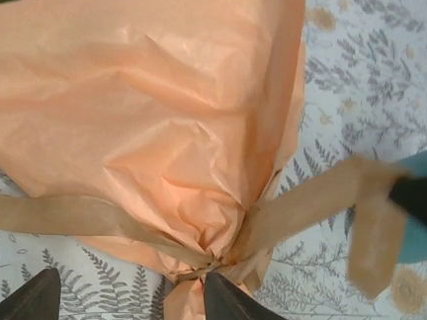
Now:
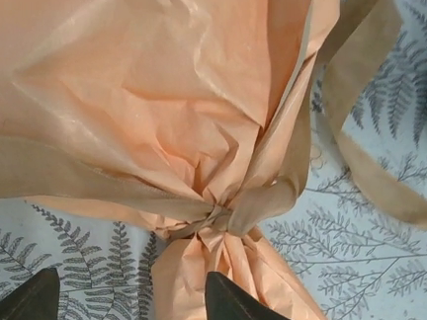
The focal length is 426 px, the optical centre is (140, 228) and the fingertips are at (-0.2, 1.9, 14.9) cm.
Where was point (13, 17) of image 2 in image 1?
[102, 126]
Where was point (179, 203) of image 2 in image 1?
[191, 253]
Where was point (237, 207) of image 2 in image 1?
[228, 262]
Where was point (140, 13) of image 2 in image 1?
[181, 135]
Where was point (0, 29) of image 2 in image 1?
[94, 133]
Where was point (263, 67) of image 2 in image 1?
[249, 175]
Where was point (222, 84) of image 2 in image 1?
[226, 182]
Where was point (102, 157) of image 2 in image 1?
[146, 218]
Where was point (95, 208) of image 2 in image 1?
[129, 253]
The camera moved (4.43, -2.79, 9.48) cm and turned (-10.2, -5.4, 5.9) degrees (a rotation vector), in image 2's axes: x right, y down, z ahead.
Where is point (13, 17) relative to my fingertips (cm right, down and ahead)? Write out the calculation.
Same point in image 1: (102, 126)
Lens distortion: small
With the camera's turn undone = (102, 126) rotated by (10.2, 5.4, -5.9) degrees = (126, 45)
Parallax in x = 126 - 13 = 113 px
Pixels from centre = 126 - 140 = -14 px
Depth = (focal length * move right - pixels from centre * move ahead) / parallax = (426 * 4.43 - (-14) * 9.48) / 113 = (1887.18 - (-132.72)) / 113 = 2019.9 / 113 = 17.9 cm
Right of the camera = (x - centre x) * depth / focal length = (13 - 140) * 17.9 / 426 = -5.3 cm
Down from the camera = (y - centre y) * depth / focal length = (17 - 228) * 17.9 / 426 = -8.9 cm
Offset = (right, down, depth) - fingertips = (-5.3, -8.9, 17.9) - (-0.2, 1.9, 14.9) = (-5.1, -10.8, 3.0) cm
Would the fingertips close on that exact spot? no
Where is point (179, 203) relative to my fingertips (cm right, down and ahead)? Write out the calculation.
Same point in image 1: (191, 253)
Lens distortion: small
With the camera's turn undone = (191, 253) rotated by (10.2, 5.4, -5.9) degrees = (231, 169)
Parallax in x = 231 - 179 = 52 px
Pixels from centre = 231 - 140 = 91 px
Depth = (focal length * move right - pixels from centre * move ahead) / parallax = (426 * 4.43 - 91 * 9.48) / 52 = (1887.18 - 862.68) / 52 = 1024.5 / 52 = 19.7 cm
Right of the camera = (x - centre x) * depth / focal length = (179 - 140) * 19.7 / 426 = 1.8 cm
Down from the camera = (y - centre y) * depth / focal length = (203 - 228) * 19.7 / 426 = -1.2 cm
Offset = (right, down, depth) - fingertips = (1.8, -1.2, 19.7) - (-0.2, 1.9, 14.9) = (2.0, -3.1, 4.8) cm
Would the fingertips close on that exact spot? no
